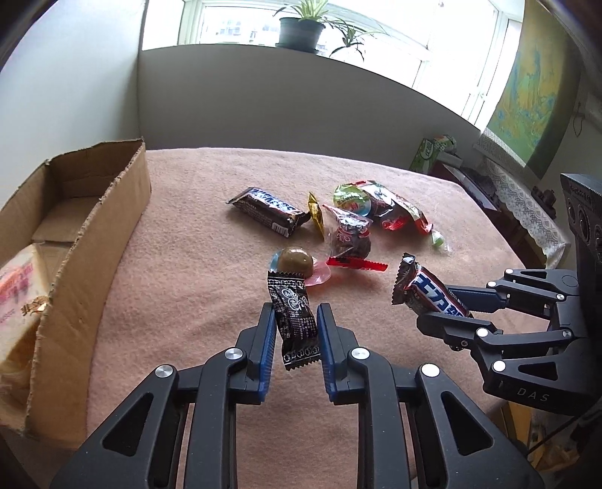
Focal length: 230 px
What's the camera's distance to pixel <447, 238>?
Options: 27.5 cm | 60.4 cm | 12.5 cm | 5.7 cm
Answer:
27.5 cm
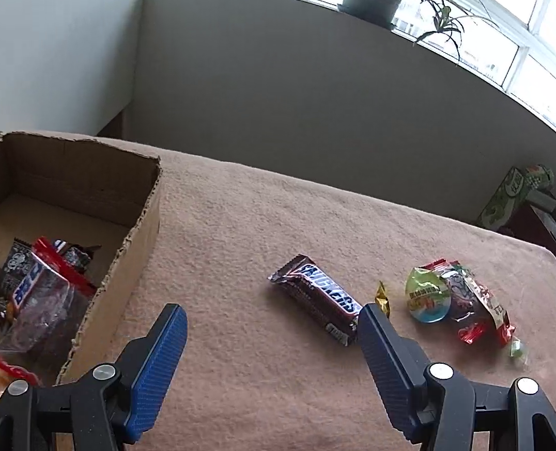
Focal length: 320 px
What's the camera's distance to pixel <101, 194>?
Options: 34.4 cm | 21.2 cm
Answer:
21.2 cm
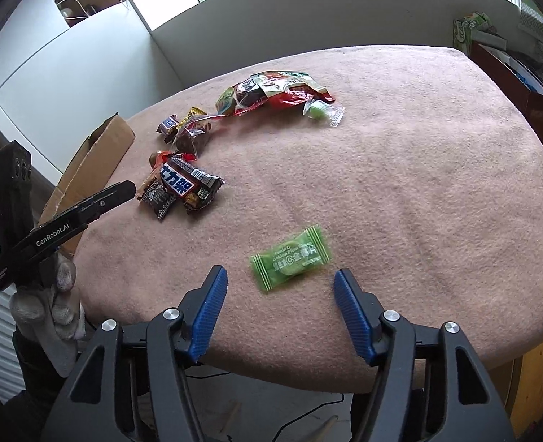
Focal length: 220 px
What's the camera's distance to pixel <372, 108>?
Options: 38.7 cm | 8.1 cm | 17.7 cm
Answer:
17.7 cm
